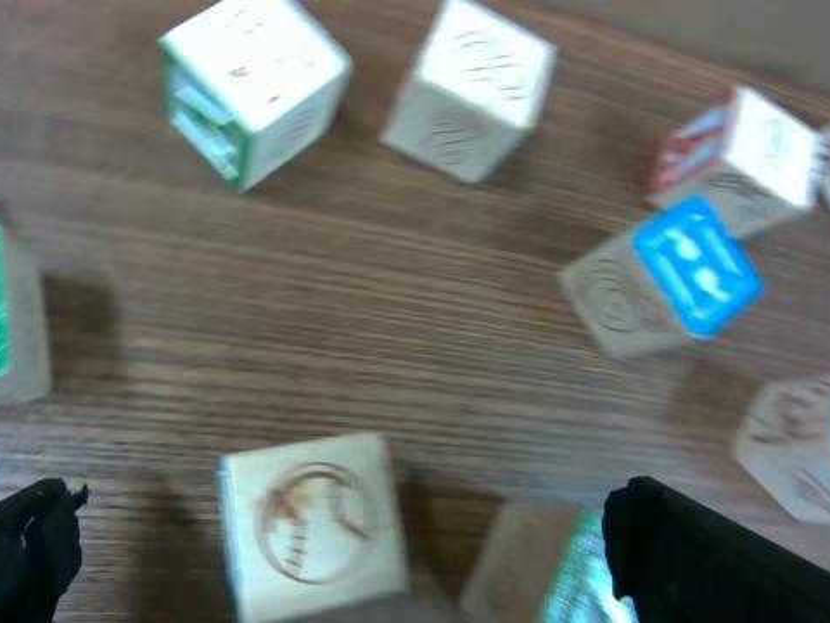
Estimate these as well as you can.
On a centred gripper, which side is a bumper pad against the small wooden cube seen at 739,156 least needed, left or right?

left

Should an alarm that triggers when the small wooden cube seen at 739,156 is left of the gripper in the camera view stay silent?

yes

